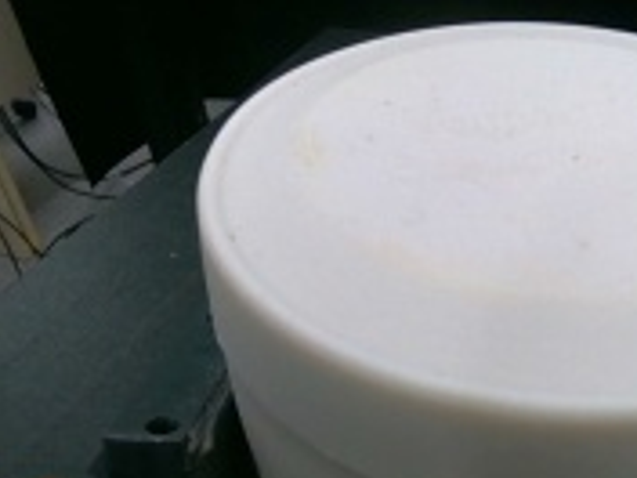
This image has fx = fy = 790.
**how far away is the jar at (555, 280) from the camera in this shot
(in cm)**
The jar at (555, 280) sits about 6.1cm away.

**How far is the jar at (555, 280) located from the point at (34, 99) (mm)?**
It comes to 2429mm.

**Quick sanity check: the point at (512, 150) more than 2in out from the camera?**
yes

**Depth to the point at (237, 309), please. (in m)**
That's 0.065m.

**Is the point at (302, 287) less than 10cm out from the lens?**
yes

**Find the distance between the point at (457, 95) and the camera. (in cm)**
It's about 8.3cm away.

